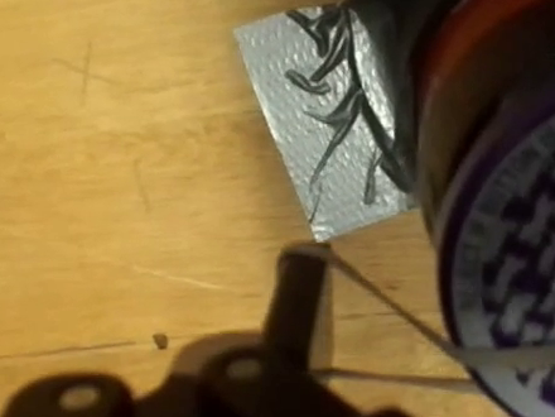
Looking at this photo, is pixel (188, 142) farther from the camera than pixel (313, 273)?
yes

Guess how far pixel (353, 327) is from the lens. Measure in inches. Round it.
12 inches

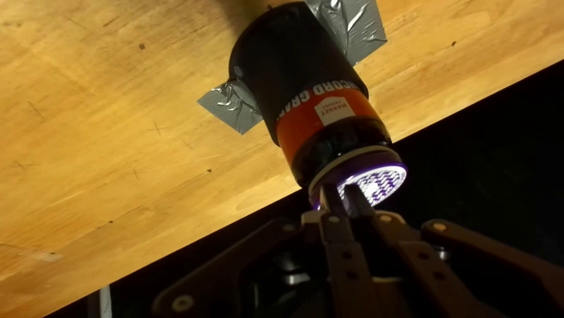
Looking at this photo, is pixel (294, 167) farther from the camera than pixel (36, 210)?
no

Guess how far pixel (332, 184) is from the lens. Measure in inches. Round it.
7 inches

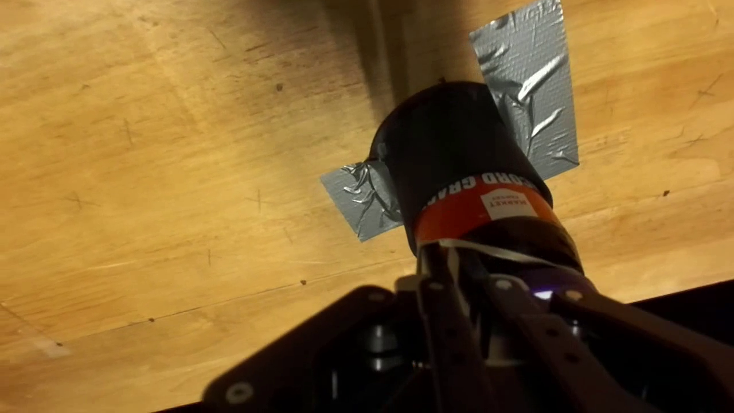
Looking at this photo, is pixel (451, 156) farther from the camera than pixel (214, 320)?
no

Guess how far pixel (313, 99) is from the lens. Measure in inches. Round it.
9 inches

